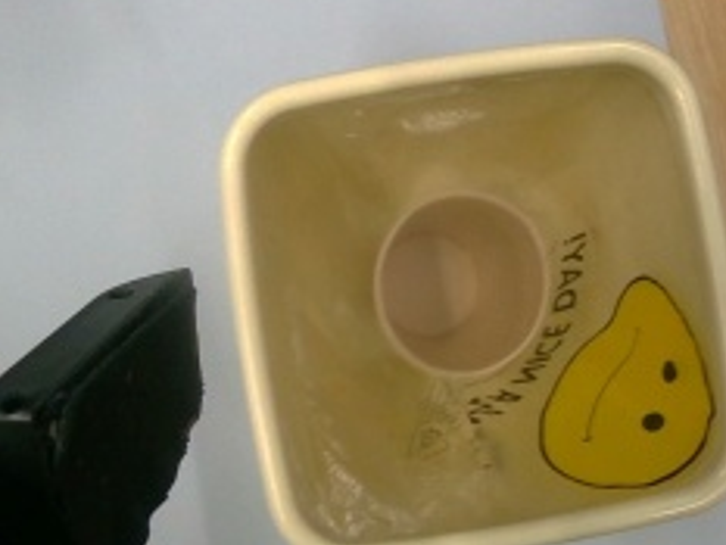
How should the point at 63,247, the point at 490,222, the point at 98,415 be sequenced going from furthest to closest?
the point at 63,247
the point at 490,222
the point at 98,415

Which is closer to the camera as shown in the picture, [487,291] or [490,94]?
[490,94]

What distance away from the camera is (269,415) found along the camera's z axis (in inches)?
8.36

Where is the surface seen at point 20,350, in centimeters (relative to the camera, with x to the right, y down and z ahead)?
(-17.6, 4.0, 35.9)

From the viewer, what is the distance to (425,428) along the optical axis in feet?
0.903

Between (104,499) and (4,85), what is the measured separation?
14.08 inches

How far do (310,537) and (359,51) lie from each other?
0.847ft

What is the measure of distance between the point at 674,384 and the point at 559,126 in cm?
11.3

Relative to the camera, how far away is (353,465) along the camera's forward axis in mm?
237

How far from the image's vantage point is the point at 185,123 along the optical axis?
36.6 centimetres

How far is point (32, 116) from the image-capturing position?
366 millimetres

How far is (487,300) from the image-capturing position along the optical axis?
13.24 inches

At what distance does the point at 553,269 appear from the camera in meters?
0.326

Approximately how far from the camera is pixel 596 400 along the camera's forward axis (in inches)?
10.26

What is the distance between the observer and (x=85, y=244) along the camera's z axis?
0.362m

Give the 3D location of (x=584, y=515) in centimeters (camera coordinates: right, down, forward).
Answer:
(7.1, 7.8, 21.1)

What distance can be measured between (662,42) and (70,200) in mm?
334

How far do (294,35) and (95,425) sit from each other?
13.10 inches

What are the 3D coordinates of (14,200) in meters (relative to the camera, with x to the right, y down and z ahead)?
(-0.181, -0.037, 0.363)

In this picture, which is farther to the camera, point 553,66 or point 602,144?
point 602,144

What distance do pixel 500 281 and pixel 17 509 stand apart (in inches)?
10.89

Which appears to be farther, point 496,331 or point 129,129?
point 129,129

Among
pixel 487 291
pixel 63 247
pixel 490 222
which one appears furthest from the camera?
pixel 63 247
